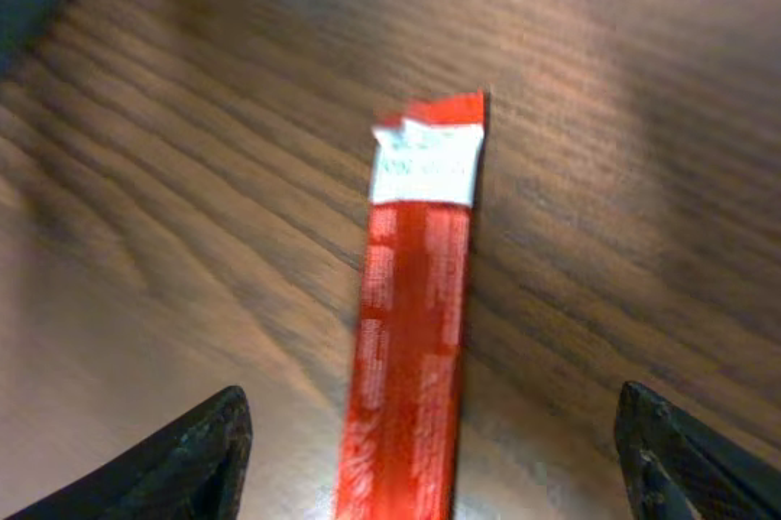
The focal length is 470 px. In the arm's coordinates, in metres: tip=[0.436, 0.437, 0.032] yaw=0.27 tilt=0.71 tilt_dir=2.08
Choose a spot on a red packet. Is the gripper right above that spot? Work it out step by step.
Red packet: pixel (404, 399)
Spot straight below the gripper: (445, 420)
Error right in the image ≈ -0.011 m
Error up in the image ≈ 0.005 m
Image right, in the arm's axes = (cos(yaw), sin(yaw)) = (cos(0.27), sin(0.27)) = (0.964, 0.267)
Image up, in the arm's axes = (-sin(yaw), cos(yaw)) = (-0.267, 0.964)
Move = error right × image right + error up × image up = -0.011 × (0.964, 0.267) + 0.005 × (-0.267, 0.964) = (-0.012, 0.002) m
Target = tip + move = (0.436, 0.437) + (-0.012, 0.002) = (0.424, 0.439) m
Length of the move = √((-0.012)² + 0.002²) = 0.012 m
Lined up (within 0.02 m)? 0.012 < 0.02, so yes
